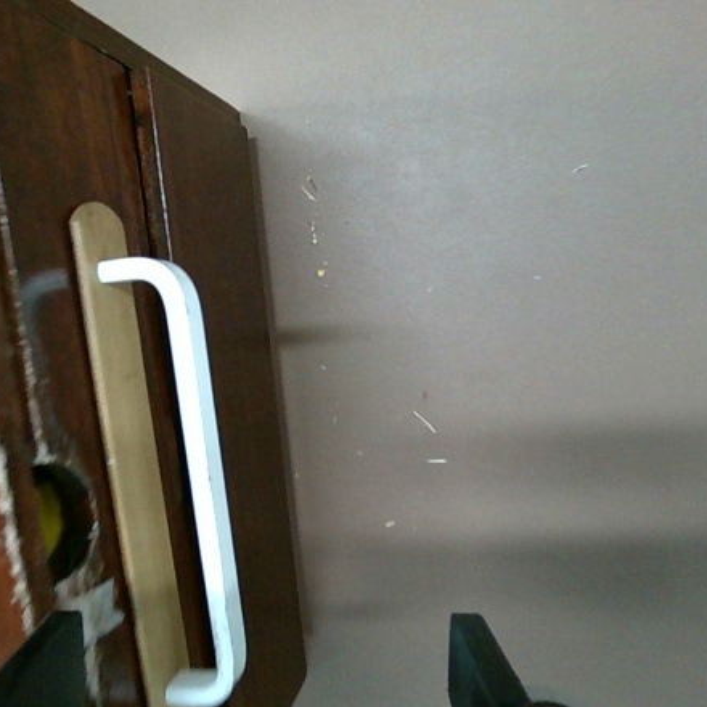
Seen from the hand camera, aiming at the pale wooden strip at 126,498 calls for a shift up.
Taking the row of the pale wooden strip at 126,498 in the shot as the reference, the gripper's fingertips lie below it.
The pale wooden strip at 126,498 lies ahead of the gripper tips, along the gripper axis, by 0.04 m.
